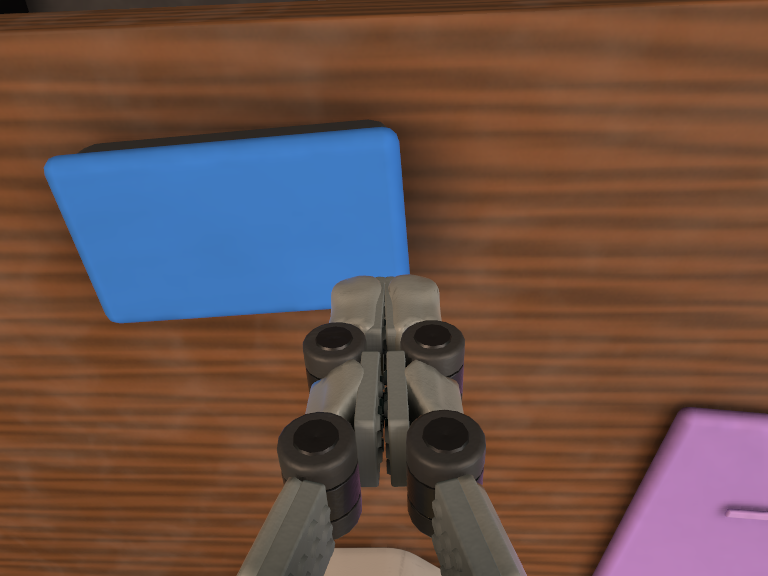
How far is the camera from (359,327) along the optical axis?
0.390 feet

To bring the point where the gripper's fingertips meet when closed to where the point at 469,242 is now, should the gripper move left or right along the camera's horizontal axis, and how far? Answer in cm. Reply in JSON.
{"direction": "right", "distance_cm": 3.9}

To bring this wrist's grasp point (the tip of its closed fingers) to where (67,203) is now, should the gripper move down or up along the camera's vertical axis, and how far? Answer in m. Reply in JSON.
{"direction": "up", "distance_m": 0.043}

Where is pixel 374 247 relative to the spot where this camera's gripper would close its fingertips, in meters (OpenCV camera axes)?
(-0.004, -0.027, 0.095)

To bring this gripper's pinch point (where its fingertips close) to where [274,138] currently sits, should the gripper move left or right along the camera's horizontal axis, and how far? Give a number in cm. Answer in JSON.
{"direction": "left", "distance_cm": 4.0}

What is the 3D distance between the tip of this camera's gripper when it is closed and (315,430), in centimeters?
4.0

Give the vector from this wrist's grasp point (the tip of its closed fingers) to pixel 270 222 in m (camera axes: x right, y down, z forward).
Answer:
(-0.044, -0.036, 0.089)

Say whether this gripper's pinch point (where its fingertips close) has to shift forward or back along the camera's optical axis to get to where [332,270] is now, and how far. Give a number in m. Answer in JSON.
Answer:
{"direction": "forward", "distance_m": 0.101}

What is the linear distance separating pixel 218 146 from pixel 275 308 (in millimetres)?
71

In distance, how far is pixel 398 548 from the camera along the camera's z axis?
38.9cm

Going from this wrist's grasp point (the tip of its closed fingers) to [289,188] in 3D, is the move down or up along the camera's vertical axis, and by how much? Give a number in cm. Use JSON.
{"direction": "up", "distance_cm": 4.8}

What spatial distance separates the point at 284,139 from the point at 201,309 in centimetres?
8.4

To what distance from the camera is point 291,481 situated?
0.087 metres

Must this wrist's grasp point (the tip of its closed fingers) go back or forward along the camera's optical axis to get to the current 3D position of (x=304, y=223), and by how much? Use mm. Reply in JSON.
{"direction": "forward", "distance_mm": 89}

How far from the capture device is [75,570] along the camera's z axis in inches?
16.11

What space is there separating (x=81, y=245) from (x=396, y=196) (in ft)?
0.416

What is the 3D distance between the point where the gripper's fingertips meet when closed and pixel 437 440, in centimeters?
4.2

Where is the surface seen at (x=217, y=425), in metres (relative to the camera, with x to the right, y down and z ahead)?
(-0.096, 0.079, 0.328)

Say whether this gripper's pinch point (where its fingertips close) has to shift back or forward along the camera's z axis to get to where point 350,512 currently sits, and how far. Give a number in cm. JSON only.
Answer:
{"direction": "back", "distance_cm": 3.4}

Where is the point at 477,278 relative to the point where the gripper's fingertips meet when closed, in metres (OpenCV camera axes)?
(0.044, -0.016, 0.141)
